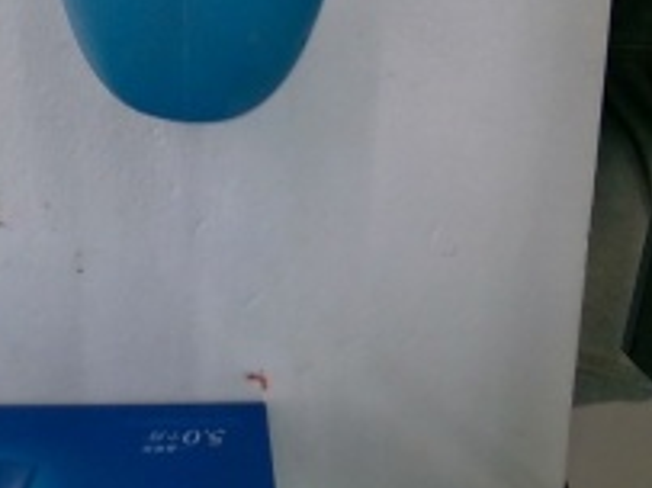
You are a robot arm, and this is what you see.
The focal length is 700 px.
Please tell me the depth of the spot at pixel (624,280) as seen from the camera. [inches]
17.5 inches.
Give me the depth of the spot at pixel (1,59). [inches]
10.2 inches.
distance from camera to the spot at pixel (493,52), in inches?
11.4 inches.
